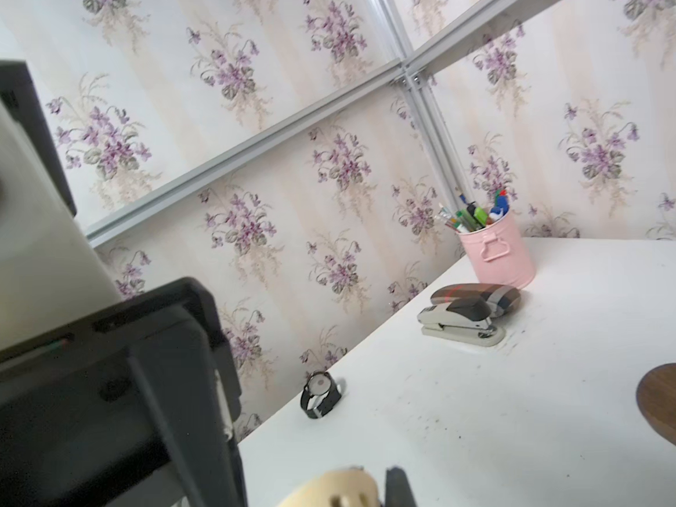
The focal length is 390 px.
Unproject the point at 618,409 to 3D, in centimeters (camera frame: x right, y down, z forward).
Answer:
(26.7, 13.9, 34.5)

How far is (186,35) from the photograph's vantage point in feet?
2.219

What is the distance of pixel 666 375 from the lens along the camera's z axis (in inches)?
10.01

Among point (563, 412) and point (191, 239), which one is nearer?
point (563, 412)

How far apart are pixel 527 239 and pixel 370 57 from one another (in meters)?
0.458

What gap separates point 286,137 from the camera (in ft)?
2.352

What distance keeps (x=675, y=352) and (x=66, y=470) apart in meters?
0.485

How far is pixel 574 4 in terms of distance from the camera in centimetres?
51.3

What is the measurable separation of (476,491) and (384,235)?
536mm

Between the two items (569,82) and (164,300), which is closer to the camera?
(164,300)

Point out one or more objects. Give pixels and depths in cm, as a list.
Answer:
- brown checked case (484, 291): 57.8 cm

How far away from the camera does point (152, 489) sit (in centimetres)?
13.5

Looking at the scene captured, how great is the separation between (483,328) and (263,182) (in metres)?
0.455

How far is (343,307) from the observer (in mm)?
806

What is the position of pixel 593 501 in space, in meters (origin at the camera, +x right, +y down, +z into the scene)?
(0.206, 0.187, 0.292)

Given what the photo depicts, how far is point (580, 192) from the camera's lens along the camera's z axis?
2.059ft

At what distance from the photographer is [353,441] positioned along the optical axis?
0.513 m

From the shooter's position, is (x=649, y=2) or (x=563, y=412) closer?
(x=563, y=412)
